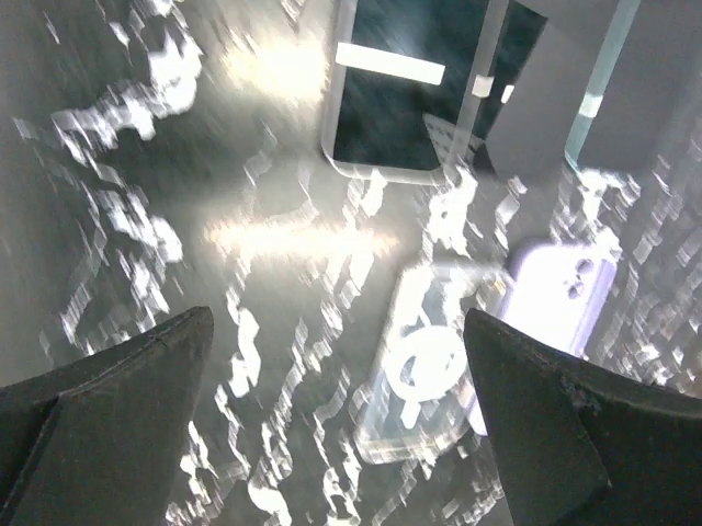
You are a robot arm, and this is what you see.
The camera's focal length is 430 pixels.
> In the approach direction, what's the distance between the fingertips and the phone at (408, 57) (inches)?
4.6 in
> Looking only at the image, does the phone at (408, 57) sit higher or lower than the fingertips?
higher
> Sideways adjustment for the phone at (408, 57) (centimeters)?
right: 3.1 cm
